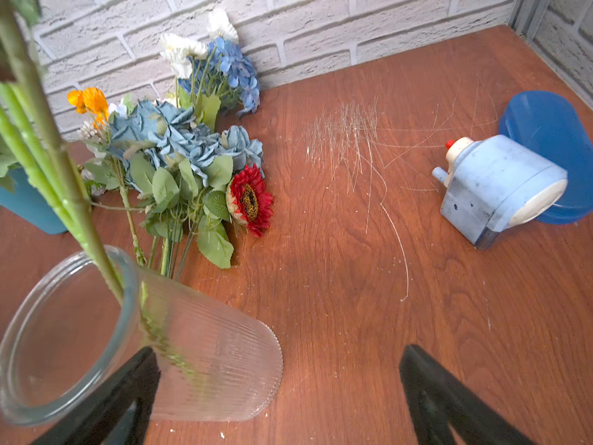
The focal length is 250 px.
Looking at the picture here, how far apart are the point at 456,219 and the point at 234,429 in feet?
0.962

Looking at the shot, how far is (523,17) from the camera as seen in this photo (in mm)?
405

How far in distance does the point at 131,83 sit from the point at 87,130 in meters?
0.151

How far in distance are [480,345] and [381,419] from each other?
106 mm

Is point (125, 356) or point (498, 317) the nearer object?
point (125, 356)

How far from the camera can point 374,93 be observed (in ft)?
1.414

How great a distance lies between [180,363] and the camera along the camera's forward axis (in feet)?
0.410

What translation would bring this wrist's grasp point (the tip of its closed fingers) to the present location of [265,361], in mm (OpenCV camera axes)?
(-22, 63, 122)

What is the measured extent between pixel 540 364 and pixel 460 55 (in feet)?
1.400

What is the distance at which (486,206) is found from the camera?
226 mm

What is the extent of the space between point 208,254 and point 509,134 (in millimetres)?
387

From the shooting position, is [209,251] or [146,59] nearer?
[209,251]

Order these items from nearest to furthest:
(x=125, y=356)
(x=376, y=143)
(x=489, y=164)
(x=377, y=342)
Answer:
(x=125, y=356), (x=489, y=164), (x=377, y=342), (x=376, y=143)

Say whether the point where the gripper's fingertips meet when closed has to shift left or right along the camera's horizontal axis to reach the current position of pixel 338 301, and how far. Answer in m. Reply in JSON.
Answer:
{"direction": "right", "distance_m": 0.050}

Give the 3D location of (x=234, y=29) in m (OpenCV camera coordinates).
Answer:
(-0.115, -0.333, 0.449)

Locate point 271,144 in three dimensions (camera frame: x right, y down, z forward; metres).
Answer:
(-0.045, -0.126, 0.429)

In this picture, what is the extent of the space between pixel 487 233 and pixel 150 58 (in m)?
0.605

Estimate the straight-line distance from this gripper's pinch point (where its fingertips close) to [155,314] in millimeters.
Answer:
62

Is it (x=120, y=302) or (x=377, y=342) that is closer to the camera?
(x=120, y=302)

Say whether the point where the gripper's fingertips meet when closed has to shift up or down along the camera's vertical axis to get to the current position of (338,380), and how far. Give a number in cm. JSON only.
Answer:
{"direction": "down", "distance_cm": 8.9}

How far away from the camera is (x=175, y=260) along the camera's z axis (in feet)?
1.122

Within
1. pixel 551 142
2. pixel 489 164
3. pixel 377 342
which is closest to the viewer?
pixel 489 164

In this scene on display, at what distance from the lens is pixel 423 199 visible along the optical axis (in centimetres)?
30.9

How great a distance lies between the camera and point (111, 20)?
41.7cm

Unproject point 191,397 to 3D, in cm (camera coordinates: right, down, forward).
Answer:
(-6.0, 9.2, 13.9)

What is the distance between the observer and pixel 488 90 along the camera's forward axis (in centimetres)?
37.4

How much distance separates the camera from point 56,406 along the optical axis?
0.086 metres
